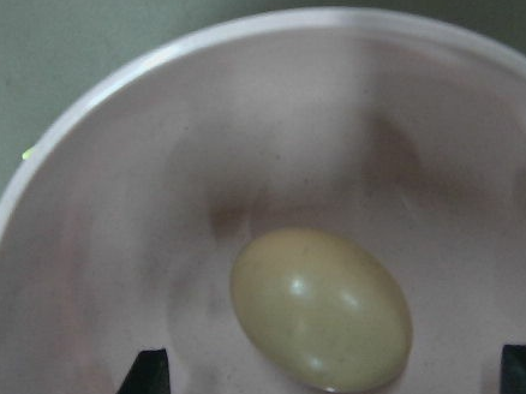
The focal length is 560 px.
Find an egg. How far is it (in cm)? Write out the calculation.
Location: (321, 306)
Edges: (243, 249), (402, 368)
Size in the image = sqrt((402 - 243)^2 + (368 - 249)^2) = 199 px
Actual size ≈ 5.7 cm
Distance = focal length * actual size / size in the image = 560 * 5.7 / 199 = 16.0 cm
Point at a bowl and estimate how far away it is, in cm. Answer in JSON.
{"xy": [402, 135], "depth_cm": 16.4}
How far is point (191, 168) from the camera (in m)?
0.167
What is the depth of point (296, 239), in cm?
15.9
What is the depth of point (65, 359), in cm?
14.3
